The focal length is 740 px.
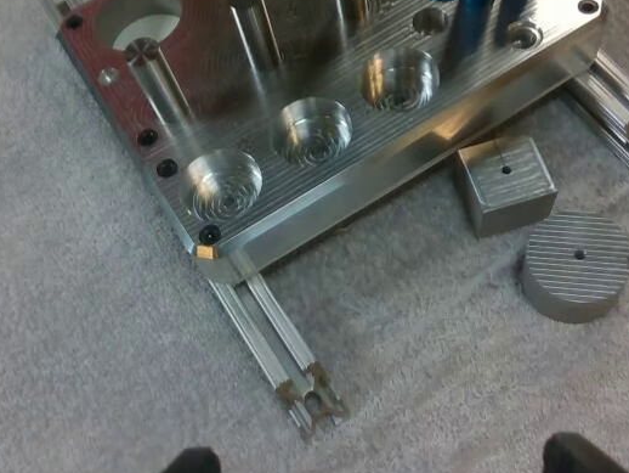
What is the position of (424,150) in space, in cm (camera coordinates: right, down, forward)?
(5.6, -4.4, 37.6)

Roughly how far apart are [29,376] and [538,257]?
0.27 m

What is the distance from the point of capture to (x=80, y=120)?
1.536 feet

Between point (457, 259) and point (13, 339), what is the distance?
9.46 inches

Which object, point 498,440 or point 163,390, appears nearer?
point 498,440

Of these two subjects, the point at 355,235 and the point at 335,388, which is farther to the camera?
the point at 355,235

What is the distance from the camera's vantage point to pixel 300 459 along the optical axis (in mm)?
351

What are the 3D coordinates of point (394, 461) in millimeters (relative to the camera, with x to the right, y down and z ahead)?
(37, 106, 344)

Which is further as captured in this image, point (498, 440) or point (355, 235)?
point (355, 235)

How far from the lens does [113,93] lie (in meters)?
0.40

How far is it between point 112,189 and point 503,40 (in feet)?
0.77

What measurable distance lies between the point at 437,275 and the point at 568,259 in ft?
0.22

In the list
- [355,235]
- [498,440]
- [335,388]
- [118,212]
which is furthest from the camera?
[118,212]

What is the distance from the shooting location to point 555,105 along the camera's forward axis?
422mm

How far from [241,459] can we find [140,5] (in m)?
0.26

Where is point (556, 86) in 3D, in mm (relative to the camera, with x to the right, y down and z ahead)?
(136, -84, 416)

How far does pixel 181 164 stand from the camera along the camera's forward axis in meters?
0.37

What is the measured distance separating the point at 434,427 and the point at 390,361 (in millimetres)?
39

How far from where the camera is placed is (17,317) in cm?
41.1

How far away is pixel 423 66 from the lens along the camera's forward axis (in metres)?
0.38

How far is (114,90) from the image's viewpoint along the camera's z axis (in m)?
0.40

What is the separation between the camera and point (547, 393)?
1.140ft

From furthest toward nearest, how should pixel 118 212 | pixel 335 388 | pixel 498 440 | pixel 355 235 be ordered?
pixel 118 212, pixel 355 235, pixel 335 388, pixel 498 440
